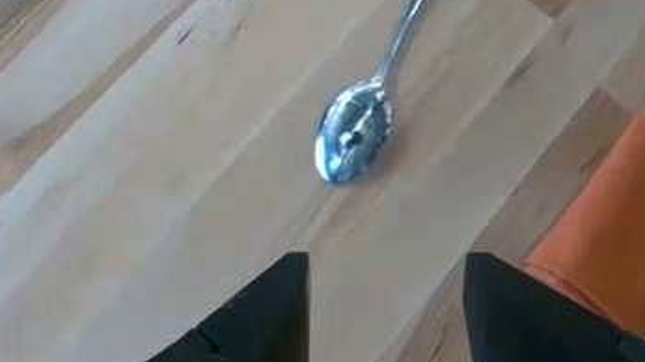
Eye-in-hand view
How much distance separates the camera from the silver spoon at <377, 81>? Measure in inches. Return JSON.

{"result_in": 14.3}

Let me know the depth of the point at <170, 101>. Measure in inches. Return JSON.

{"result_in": 14.4}

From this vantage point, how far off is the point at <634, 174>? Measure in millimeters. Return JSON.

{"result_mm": 326}

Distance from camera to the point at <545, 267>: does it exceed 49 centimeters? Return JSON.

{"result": false}

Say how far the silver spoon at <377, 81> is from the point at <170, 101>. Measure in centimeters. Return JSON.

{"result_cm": 12.5}

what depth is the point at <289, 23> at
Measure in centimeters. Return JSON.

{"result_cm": 37.5}

